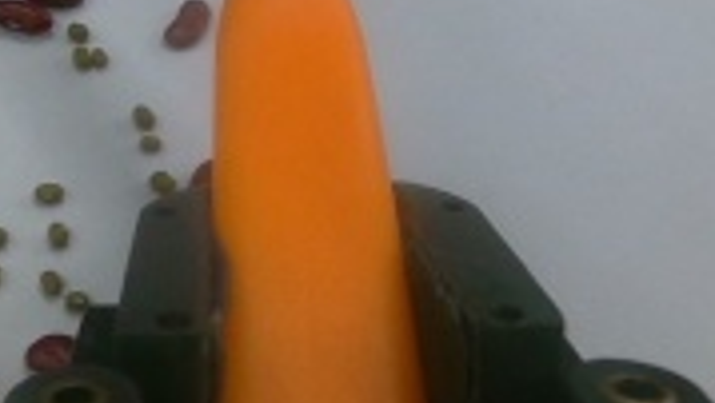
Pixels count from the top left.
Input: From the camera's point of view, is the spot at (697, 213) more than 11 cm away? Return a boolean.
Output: True
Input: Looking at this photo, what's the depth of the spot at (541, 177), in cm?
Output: The depth is 21.4 cm.
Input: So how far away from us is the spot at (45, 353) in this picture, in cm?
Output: Somewhere near 14.8 cm.
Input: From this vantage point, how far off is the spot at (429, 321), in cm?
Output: I'd say 8.5 cm.
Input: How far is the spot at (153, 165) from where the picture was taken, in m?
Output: 0.184 m or so.
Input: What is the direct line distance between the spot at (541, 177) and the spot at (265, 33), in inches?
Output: Somewhere around 5.2 in.
